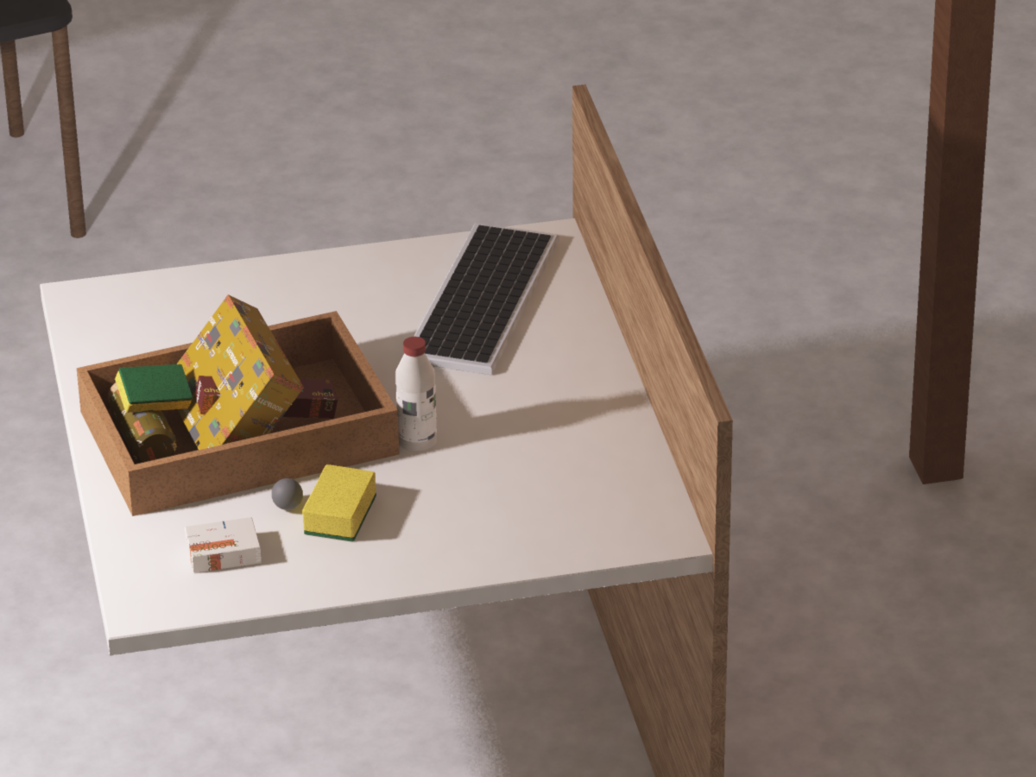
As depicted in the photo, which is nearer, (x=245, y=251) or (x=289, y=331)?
(x=289, y=331)

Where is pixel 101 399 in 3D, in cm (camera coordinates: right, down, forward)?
(-58.0, 1.5, 531.9)

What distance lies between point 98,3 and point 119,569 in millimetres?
2756

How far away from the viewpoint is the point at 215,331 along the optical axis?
5.27 meters

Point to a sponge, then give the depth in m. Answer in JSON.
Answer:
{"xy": [339, 502], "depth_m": 5.084}

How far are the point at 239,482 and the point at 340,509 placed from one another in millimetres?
174

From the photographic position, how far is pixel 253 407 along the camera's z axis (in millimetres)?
5142

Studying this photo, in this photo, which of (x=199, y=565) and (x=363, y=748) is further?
(x=363, y=748)

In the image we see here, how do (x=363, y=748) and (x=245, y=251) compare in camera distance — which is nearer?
(x=363, y=748)

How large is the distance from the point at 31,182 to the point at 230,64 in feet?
1.78

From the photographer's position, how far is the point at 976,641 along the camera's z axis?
5913 mm

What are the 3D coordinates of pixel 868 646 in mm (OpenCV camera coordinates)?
(542, 398, 5907)

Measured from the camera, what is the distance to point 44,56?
7.42m

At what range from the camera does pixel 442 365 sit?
540.5cm

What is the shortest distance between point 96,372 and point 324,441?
352mm

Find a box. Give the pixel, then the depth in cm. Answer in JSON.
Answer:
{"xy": [237, 376], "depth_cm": 518.6}

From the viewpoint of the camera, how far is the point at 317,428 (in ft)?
16.95

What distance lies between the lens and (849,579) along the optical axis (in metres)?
6.04

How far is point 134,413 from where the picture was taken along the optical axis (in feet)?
17.12
